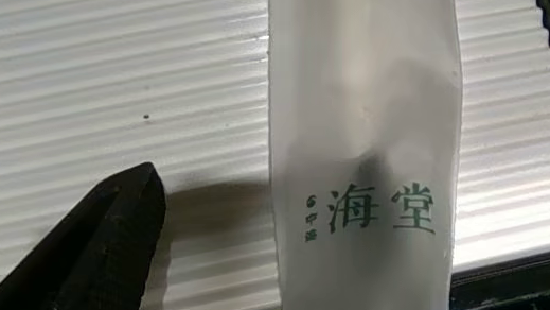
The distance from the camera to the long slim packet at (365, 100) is 13 centimetres.
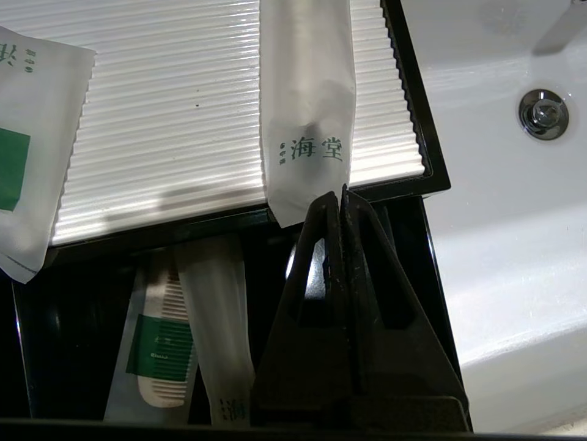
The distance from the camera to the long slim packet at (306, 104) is 15 centimetres.
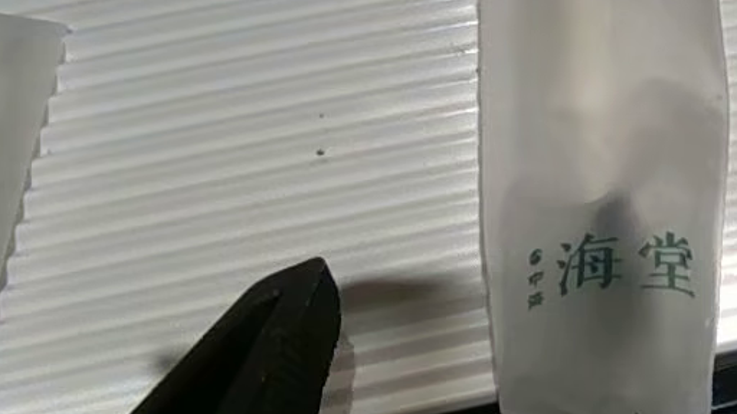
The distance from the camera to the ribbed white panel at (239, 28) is 17 centimetres.
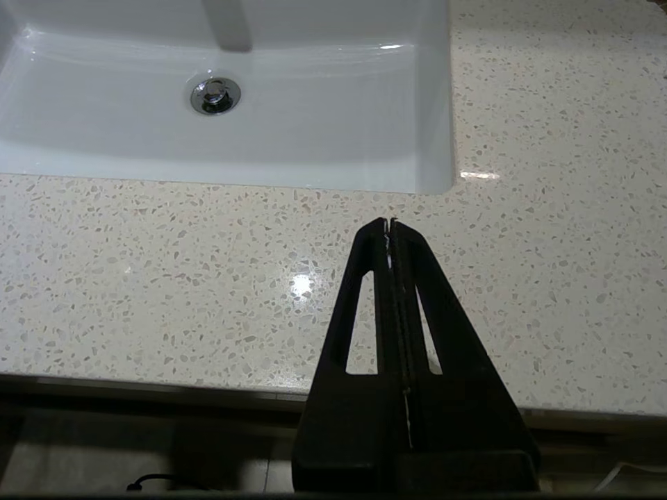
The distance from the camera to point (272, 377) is 17 centimetres.
